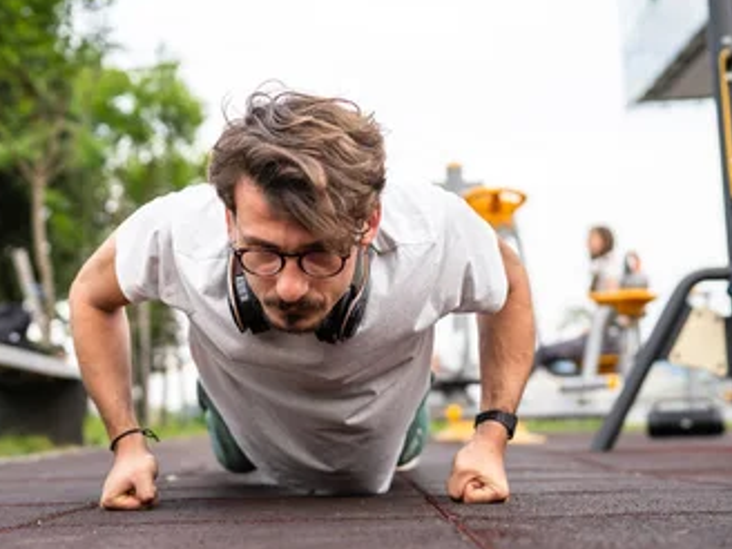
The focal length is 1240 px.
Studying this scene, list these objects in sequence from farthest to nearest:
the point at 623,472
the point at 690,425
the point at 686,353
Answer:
the point at 690,425 → the point at 686,353 → the point at 623,472

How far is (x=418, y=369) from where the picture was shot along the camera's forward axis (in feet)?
8.73

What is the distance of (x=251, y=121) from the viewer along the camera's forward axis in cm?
217

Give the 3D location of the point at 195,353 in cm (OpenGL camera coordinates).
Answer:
(-36, -17, -263)

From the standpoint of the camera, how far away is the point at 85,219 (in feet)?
60.6

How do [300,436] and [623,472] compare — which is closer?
[300,436]

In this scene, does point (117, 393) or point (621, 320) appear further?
point (621, 320)

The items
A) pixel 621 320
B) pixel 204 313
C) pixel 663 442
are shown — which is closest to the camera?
pixel 204 313

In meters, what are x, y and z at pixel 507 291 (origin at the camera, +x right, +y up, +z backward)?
(0.28, -0.03, -2.52)

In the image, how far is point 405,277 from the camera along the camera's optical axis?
91.2 inches

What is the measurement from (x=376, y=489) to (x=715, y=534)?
1.26 m

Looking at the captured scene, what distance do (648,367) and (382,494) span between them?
236 centimetres

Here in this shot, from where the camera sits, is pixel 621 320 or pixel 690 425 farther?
pixel 621 320

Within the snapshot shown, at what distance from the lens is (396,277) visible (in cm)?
231

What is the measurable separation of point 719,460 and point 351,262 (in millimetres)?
2411

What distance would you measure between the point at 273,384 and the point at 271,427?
221 millimetres

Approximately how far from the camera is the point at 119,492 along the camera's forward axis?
94.8 inches

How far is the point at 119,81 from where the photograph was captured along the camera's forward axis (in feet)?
49.6

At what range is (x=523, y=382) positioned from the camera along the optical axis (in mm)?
2567

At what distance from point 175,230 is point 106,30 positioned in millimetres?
11835

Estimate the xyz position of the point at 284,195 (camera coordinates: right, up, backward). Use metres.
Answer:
(-0.14, 0.13, -2.04)

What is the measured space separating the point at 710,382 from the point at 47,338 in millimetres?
6665

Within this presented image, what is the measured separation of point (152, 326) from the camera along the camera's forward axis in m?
22.5
